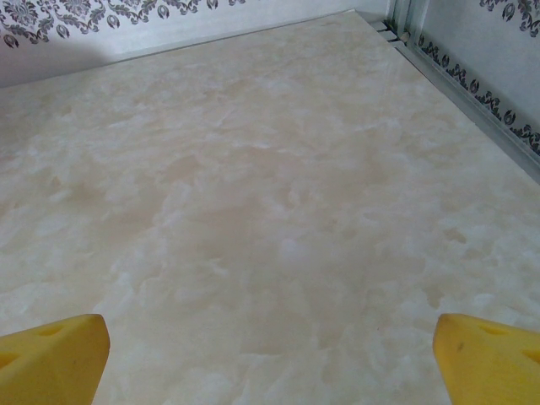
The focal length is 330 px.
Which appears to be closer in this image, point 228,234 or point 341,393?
point 341,393

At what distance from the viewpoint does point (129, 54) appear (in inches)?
16.55

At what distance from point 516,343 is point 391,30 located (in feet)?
1.54

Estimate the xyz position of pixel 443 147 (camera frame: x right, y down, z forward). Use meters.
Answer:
(0.142, -0.048, 0.271)

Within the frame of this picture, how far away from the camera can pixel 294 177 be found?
266 millimetres

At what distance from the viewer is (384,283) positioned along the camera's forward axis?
0.669 feet

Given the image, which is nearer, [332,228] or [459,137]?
[332,228]

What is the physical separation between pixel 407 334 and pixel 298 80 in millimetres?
269

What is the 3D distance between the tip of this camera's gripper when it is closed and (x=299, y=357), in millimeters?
102

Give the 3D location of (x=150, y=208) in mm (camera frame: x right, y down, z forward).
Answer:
(-94, 2, 260)

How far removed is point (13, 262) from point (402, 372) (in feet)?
0.88

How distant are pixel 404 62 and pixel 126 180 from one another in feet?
1.01

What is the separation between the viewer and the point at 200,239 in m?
0.24

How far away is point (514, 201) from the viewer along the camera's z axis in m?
0.23

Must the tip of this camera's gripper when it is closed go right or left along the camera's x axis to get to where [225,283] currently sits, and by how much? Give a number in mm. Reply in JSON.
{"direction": "left", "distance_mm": 29}

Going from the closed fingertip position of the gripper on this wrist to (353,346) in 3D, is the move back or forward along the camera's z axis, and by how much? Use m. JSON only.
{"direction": "forward", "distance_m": 0.090}

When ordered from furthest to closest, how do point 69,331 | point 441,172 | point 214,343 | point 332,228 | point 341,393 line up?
point 441,172 → point 332,228 → point 214,343 → point 341,393 → point 69,331

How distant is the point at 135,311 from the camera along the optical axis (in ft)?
0.68

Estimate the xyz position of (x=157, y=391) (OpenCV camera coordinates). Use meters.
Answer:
(-0.061, 0.101, 0.178)

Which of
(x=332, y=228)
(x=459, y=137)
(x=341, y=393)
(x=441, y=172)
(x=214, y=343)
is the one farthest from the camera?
(x=459, y=137)

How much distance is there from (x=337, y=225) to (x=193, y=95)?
0.715ft

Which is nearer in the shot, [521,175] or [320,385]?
[320,385]

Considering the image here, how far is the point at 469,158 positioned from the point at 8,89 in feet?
1.66

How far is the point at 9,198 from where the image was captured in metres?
0.28

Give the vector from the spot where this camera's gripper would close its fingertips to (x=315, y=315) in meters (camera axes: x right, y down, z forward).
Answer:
(0.026, 0.030, 0.102)

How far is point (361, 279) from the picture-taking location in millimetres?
207

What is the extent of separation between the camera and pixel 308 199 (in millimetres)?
250
